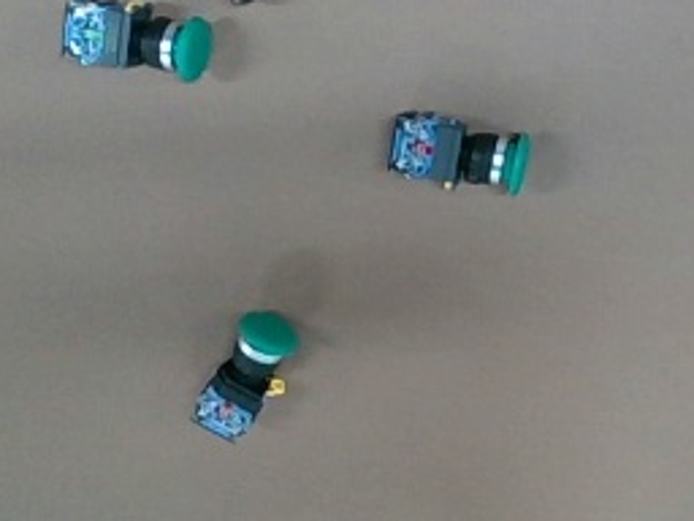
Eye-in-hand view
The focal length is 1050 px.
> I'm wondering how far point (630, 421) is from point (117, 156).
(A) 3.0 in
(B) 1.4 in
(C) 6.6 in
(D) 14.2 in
D
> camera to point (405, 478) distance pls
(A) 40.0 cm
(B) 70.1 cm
B
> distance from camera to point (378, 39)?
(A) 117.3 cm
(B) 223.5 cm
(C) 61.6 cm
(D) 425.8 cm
C
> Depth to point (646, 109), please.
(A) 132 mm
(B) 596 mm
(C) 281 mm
B
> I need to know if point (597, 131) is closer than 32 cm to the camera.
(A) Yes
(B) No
B
